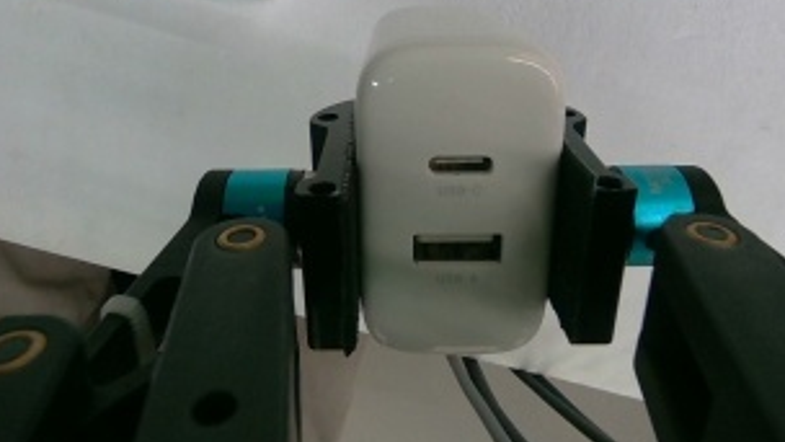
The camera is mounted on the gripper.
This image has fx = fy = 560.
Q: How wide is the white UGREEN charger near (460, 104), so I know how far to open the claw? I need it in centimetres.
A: 3.3 cm
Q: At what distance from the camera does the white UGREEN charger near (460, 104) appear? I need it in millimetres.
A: 90 mm
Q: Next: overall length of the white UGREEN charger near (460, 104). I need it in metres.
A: 0.062 m
